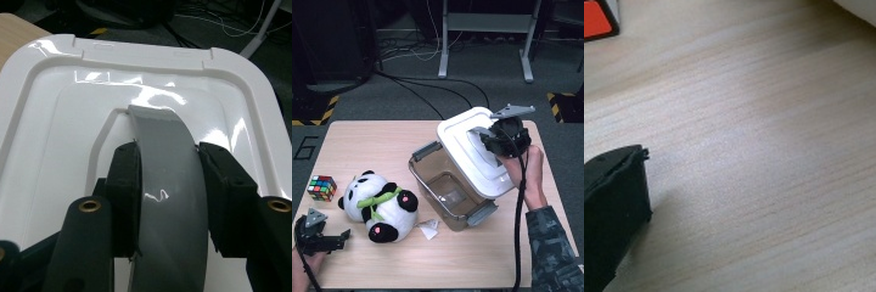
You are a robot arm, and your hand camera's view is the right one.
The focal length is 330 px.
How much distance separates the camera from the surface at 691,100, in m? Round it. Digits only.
0.12
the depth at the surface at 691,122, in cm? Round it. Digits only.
11
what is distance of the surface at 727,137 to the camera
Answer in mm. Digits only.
110
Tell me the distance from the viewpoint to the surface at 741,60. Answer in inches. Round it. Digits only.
5
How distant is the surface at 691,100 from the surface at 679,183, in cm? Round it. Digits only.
3
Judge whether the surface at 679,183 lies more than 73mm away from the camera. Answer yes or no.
Yes.
